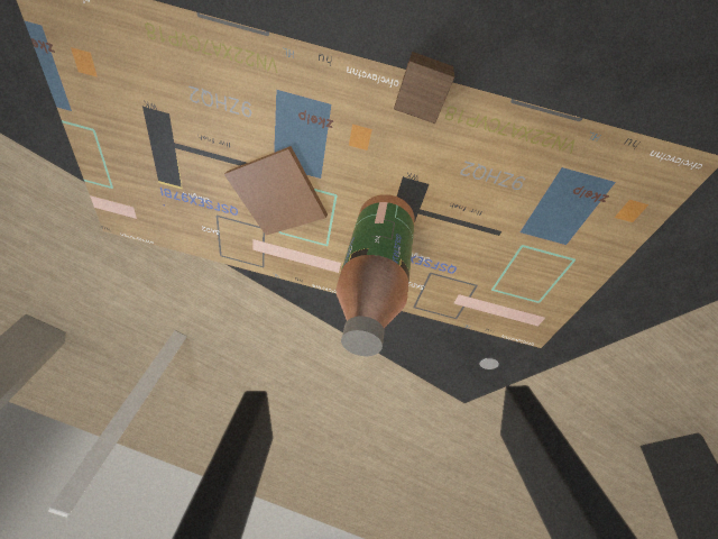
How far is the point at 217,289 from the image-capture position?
1.727 metres

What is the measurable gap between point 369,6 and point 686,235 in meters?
0.344

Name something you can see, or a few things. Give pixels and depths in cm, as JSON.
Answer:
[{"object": "coin", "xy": [489, 363], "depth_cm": 49.9}, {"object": "bottle", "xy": [376, 272], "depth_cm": 26.8}, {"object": "tile", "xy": [277, 191], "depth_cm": 36.2}, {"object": "cube", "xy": [424, 88], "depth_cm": 25.3}]

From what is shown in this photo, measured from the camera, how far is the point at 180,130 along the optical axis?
344mm

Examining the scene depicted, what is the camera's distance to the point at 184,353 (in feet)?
7.199

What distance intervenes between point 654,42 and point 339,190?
0.262 metres

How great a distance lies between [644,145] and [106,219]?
57.1 cm

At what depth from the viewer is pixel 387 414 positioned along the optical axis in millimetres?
2279

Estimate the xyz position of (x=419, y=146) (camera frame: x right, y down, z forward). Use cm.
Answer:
(5.4, -11.0, 31.5)

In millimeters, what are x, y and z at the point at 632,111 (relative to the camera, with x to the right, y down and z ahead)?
(210, -121, 270)

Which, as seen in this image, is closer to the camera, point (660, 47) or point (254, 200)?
point (660, 47)

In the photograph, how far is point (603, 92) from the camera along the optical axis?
10.44 inches

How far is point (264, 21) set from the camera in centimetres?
27.2

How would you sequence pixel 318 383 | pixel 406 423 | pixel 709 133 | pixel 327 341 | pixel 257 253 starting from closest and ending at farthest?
pixel 709 133
pixel 257 253
pixel 327 341
pixel 318 383
pixel 406 423

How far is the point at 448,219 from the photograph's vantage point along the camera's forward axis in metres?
0.359

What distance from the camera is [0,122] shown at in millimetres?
374

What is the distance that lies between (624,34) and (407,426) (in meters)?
2.416

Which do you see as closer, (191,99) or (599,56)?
(599,56)
